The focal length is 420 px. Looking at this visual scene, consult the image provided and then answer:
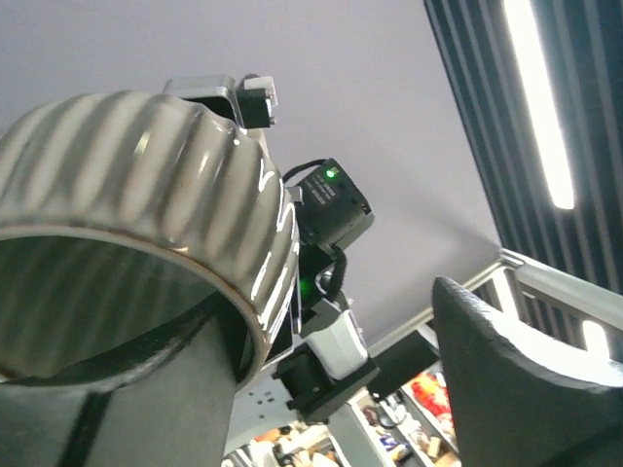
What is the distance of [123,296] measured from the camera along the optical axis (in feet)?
0.549

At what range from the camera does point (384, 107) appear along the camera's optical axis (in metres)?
0.832

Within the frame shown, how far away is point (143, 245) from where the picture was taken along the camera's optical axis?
9.4 cm

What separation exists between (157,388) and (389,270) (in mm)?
889

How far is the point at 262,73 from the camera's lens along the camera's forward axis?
0.750m

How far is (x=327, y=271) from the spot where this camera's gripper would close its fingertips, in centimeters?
22.9

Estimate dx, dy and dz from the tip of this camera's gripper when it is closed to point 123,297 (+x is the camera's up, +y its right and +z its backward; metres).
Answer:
(-0.006, -0.083, -0.018)

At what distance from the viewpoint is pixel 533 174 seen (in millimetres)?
2463

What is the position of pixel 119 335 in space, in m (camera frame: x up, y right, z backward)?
(-0.038, -0.072, -0.163)

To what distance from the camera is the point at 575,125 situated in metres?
2.014

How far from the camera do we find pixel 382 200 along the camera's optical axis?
0.889m

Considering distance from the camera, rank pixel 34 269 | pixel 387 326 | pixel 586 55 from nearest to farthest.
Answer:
1. pixel 34 269
2. pixel 387 326
3. pixel 586 55

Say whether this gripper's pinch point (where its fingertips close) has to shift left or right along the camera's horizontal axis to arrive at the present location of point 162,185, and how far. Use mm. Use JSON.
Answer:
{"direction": "left", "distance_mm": 46}

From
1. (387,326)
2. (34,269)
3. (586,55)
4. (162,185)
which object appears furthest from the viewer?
(586,55)

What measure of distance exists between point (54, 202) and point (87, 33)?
0.703 meters

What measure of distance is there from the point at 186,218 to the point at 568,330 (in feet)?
11.466

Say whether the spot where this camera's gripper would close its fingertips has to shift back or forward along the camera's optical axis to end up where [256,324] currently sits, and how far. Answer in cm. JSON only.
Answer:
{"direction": "back", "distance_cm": 3.5}

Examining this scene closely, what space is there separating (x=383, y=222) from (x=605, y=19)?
1.555 m

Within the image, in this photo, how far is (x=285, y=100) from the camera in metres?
0.773

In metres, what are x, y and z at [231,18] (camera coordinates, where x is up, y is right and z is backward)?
(0.359, -0.133, -0.712)

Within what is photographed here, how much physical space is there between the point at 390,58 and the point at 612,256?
2.098 m

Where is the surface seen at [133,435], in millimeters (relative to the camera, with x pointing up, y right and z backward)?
(-31, -27, -66)

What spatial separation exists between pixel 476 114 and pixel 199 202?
2960 millimetres

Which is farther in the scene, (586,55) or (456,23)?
(456,23)

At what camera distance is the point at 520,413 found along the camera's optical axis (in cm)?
6.6

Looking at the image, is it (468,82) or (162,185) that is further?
(468,82)
